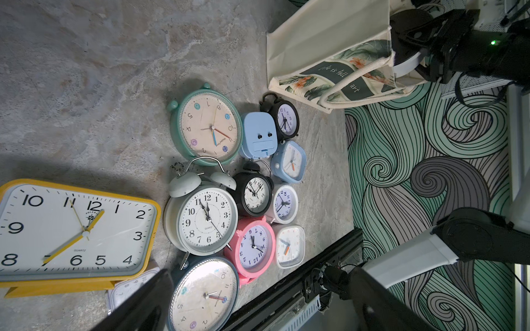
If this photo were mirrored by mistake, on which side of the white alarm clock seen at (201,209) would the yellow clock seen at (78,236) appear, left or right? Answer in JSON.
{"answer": "right"}

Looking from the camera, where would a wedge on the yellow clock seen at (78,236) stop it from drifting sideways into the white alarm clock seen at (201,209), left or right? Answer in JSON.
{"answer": "right"}

